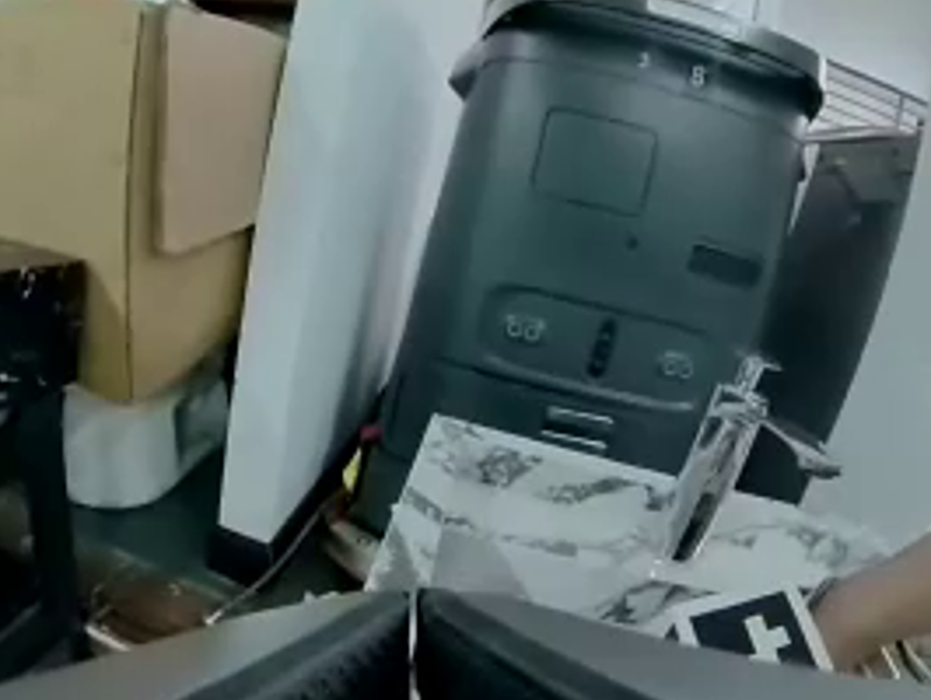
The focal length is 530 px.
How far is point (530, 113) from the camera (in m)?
0.716
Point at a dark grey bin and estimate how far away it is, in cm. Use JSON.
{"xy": [642, 271], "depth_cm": 72.4}
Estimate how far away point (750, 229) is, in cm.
70.0
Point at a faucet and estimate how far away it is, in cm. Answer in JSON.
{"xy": [726, 460], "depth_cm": 36.7}
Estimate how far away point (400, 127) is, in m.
0.968
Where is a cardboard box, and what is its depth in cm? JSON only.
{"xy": [82, 166], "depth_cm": 51.6}
